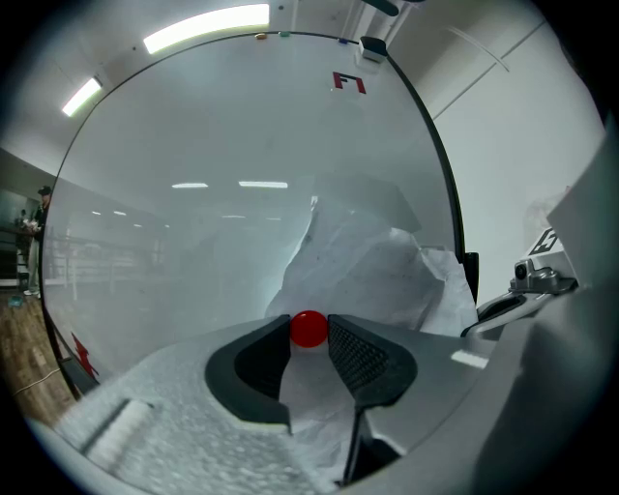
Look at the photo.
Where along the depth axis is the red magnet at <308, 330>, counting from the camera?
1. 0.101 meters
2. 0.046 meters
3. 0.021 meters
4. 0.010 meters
1
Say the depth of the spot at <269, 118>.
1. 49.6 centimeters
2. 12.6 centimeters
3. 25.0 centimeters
2
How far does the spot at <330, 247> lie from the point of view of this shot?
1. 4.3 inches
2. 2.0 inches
1
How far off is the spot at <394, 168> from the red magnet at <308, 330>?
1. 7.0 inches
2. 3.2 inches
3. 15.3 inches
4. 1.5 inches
1
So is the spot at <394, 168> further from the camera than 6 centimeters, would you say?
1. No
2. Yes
2
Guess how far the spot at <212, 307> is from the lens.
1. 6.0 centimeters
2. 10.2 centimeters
2
